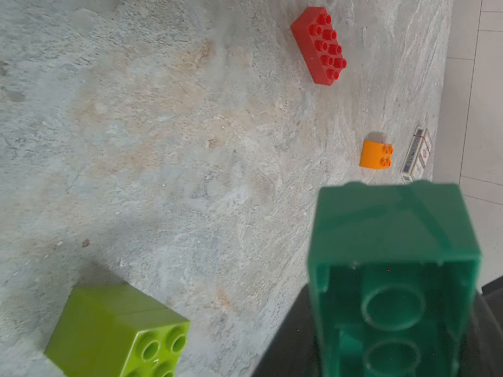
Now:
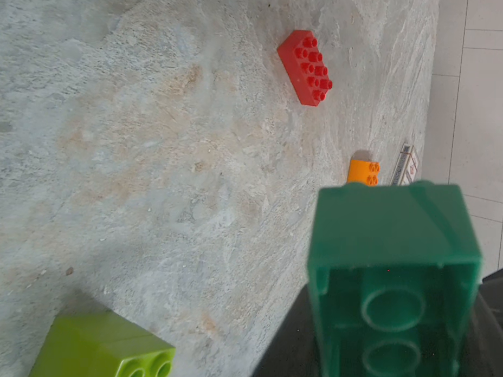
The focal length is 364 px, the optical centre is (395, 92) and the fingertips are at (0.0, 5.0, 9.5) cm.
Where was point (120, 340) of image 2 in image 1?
[135, 313]
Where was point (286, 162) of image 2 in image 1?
[299, 141]
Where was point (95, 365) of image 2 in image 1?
[111, 336]
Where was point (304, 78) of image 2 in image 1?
[318, 56]
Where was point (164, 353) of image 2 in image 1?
[179, 327]
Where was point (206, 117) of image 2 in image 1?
[219, 93]
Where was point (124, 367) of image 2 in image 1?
[140, 339]
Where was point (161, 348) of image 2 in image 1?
[177, 321]
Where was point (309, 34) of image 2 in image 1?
[323, 11]
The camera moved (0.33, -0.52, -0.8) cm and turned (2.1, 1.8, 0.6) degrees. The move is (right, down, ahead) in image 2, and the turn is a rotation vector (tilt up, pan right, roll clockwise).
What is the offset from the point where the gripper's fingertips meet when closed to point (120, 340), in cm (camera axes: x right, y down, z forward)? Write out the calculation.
In image 1: (135, 313)
Lens distortion: small
With the camera's turn undone = (135, 313) rotated by (-2.1, -1.8, -0.6) degrees = (113, 340)
Shift in x = 113 − 120 = -7 px, too small to triangulate
Estimated depth ≈ 18.9 cm
Right of the camera ≈ -14.3 cm
Down from the camera ≈ 12.1 cm
From the fingertips = (right, down, depth) − fingertips = (-14.3, 12.1, 18.9) − (0.0, 5.0, 9.5) = (-14.3, 7.1, 9.4) cm
If I closed now, would that point be between the fingertips? no
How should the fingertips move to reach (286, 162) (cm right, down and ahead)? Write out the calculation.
In image 1: (299, 141)
Lens distortion: small
With the camera's turn undone = (299, 141) rotated by (-2.1, -1.8, -0.6) degrees = (287, 156)
Shift in y = 156 − 162 = -6 px, too small to triangulate
Estimated depth ≈ 34.3 cm
Right of the camera ≈ -10.2 cm
Down from the camera ≈ 6.1 cm
From the fingertips = (right, down, depth) − fingertips = (-10.2, 6.1, 34.3) − (0.0, 5.0, 9.5) = (-10.2, 1.1, 24.8) cm
If I closed now, would that point be between the fingertips? no
